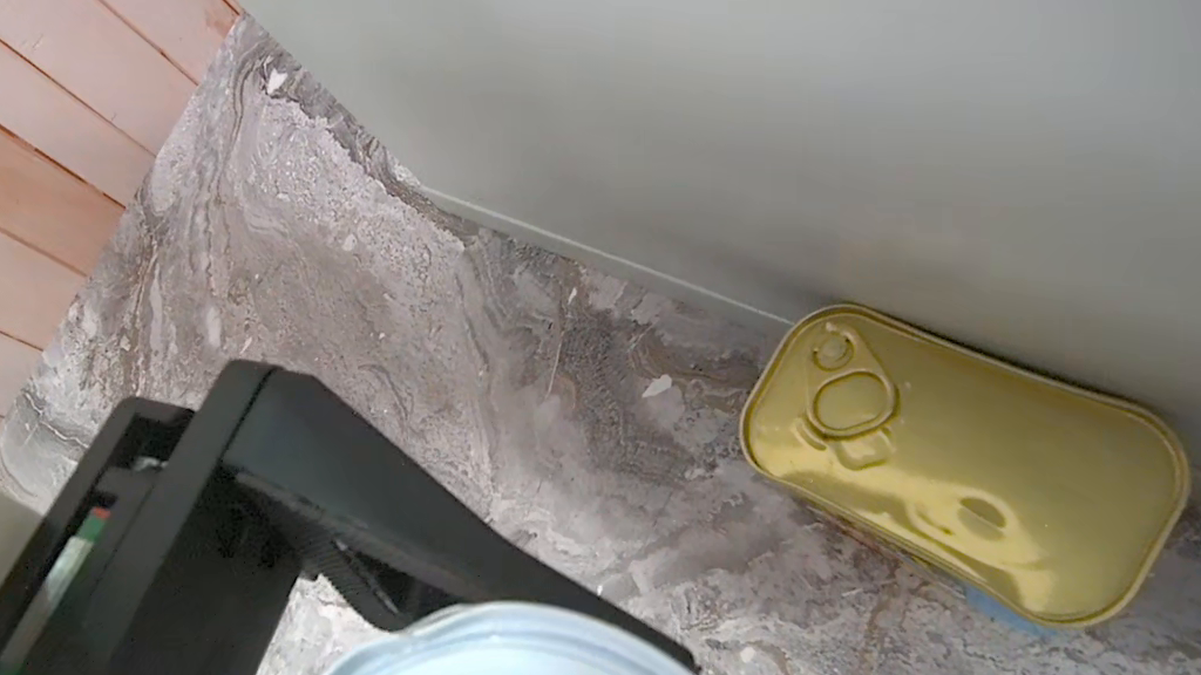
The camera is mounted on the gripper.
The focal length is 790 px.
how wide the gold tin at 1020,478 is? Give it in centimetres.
5.3
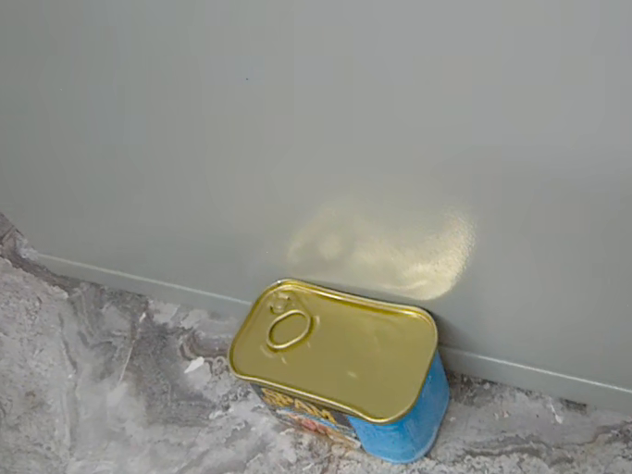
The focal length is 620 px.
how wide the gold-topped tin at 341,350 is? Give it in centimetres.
5.2
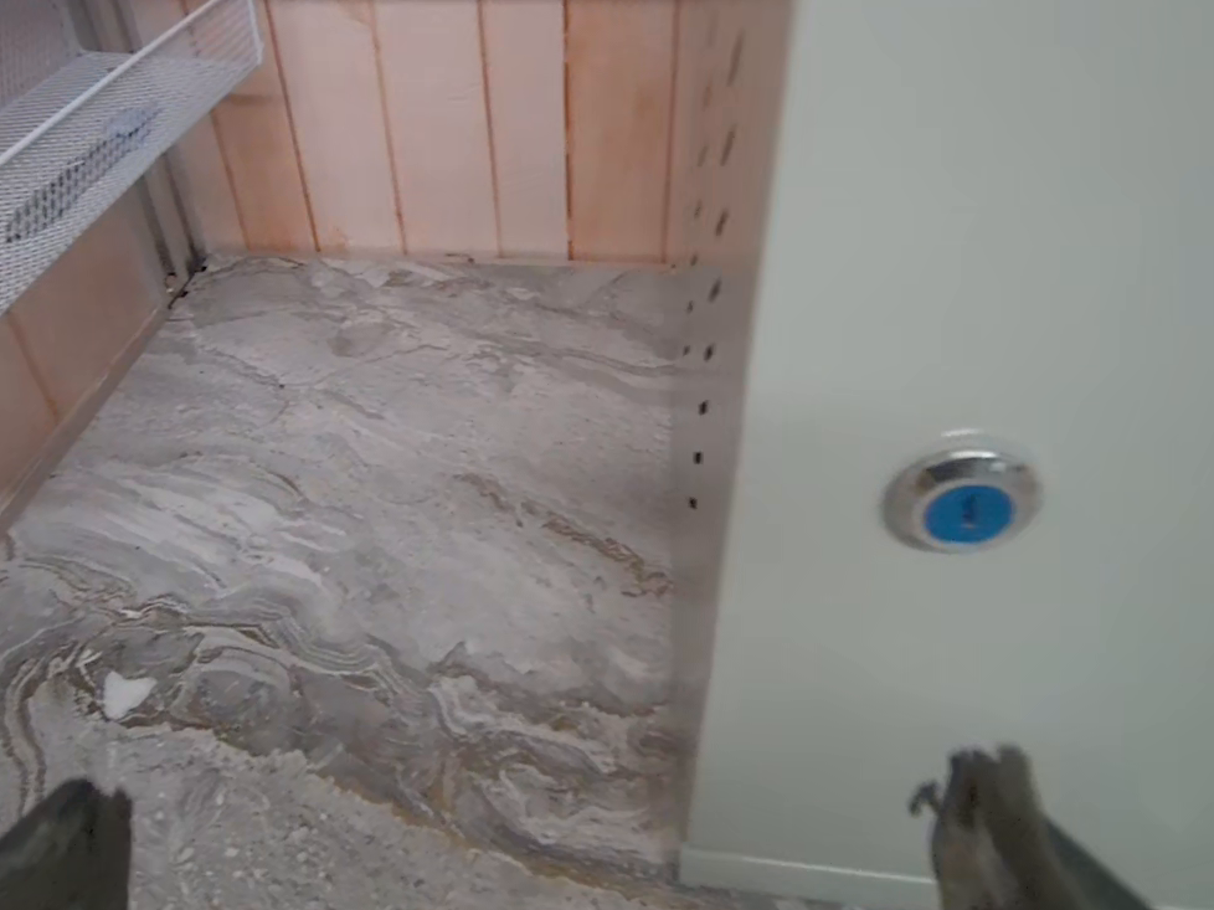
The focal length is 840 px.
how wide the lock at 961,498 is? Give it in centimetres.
2.6
